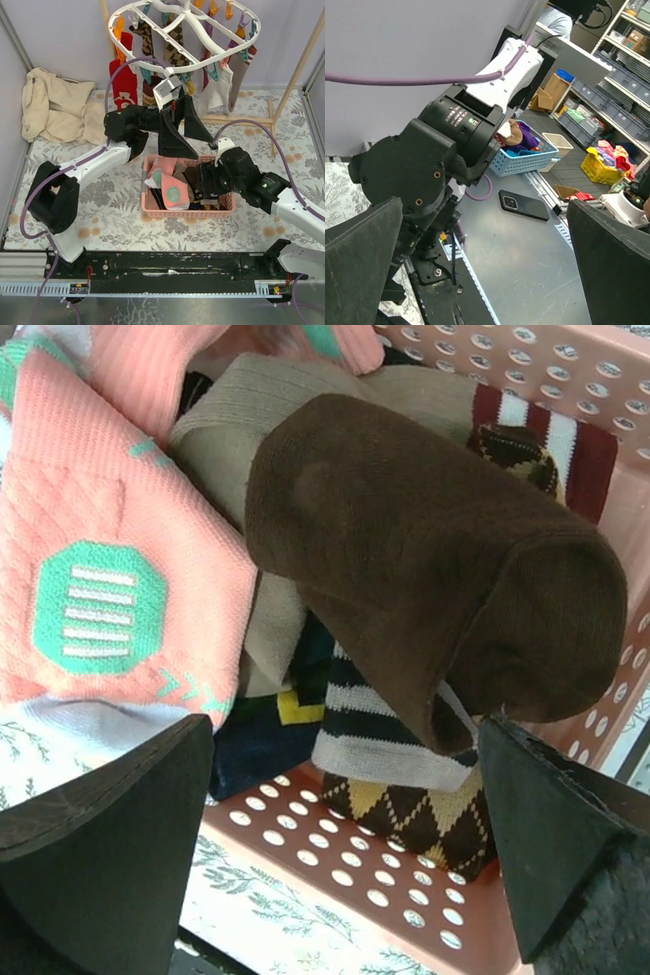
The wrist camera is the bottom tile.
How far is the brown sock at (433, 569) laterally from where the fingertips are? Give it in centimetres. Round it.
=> Estimate: 2 centimeters to the right.
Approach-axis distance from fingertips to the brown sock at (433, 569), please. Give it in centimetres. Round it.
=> 3 centimeters more.
